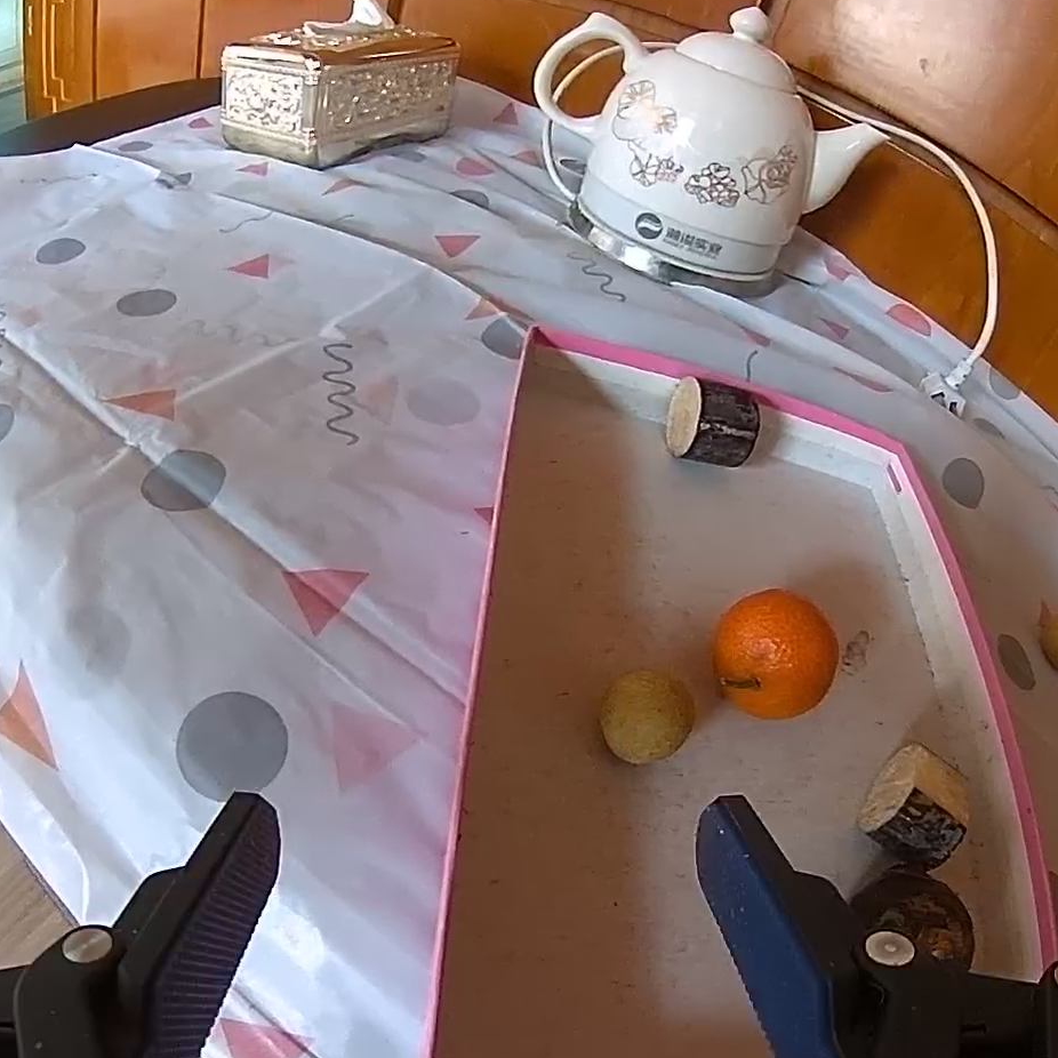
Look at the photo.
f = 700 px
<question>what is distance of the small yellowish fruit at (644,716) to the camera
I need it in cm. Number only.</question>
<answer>17.7</answer>
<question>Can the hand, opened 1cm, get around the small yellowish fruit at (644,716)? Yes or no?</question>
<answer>no</answer>
